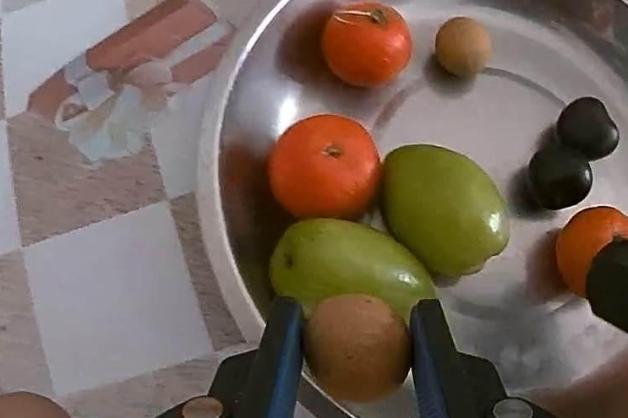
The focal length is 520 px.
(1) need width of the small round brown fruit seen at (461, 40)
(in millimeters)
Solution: 24 mm or so.
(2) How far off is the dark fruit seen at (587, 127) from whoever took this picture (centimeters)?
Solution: Close to 19.9 cm.
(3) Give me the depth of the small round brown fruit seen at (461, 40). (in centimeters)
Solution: It's 21.0 cm away.
